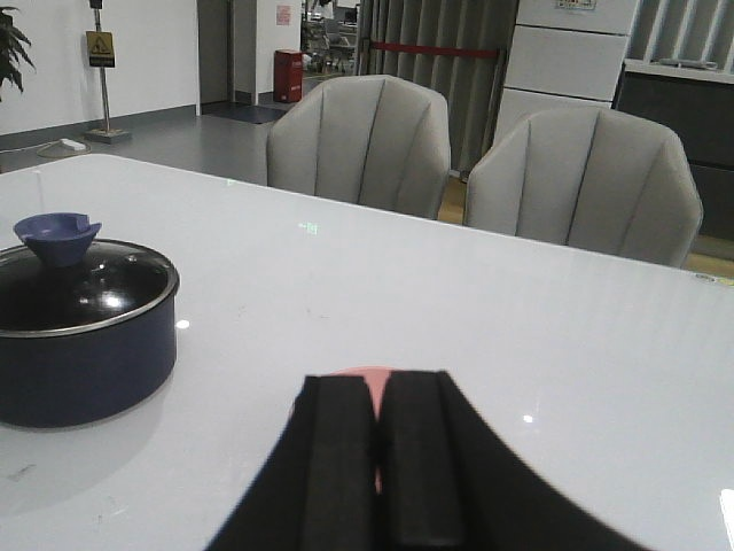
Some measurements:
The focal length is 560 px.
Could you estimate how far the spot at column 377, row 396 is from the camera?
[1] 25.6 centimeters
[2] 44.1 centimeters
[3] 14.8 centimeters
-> [2] 44.1 centimeters
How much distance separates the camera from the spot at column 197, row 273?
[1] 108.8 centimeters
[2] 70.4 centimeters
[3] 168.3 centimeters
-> [2] 70.4 centimeters
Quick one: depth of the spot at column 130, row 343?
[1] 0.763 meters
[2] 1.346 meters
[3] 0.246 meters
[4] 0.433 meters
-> [4] 0.433 meters
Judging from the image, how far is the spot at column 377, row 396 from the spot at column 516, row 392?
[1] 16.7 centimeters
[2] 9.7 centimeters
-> [1] 16.7 centimeters
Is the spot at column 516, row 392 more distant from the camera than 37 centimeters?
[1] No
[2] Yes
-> [2] Yes
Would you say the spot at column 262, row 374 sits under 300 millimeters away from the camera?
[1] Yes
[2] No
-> [2] No
